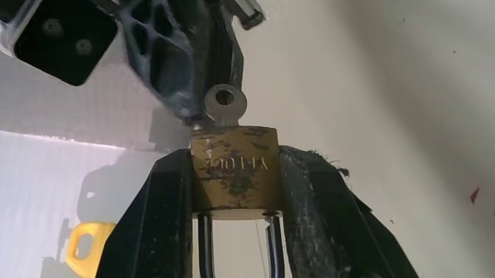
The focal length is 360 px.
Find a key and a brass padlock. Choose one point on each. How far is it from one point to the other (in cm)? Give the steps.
Key: pixel (222, 104), depth ≈ 10.4 cm
Brass padlock: pixel (236, 170), depth ≈ 9.1 cm
Offset across the image ≈ 1.8 cm
Depth offset = 10.4 - 9.1 = 1.3 cm
Total distance = sqrt(offset across the image^2 + depth offset^2) = sqrt(1.8^2 + 1.3^2) = 2.2 cm
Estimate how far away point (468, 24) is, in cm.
16.2
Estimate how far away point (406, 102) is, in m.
0.193
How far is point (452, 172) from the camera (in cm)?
16.0
